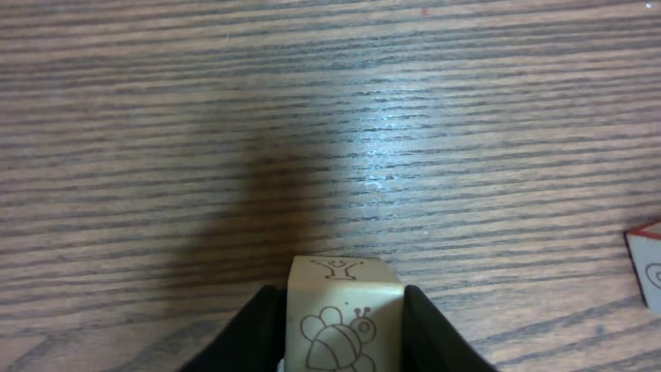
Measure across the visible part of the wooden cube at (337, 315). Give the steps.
Physical span ~ 2.9 cm
Edge pixels: (287, 313), (401, 318)
Apparent span = sqrt((401 - 287)**2 + (318 - 313)**2) = 114 px
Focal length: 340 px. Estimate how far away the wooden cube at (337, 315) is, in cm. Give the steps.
Distance from the camera = focal length * physical span / apparent span = 340 * 2.9 / 114 = 8.6 cm
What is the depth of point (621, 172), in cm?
12.1
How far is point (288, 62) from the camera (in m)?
0.11
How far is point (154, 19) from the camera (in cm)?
11.2
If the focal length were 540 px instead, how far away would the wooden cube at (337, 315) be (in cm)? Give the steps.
Distance from the camera = focal length * physical span / apparent span = 540 * 2.9 / 114 = 13.7 cm
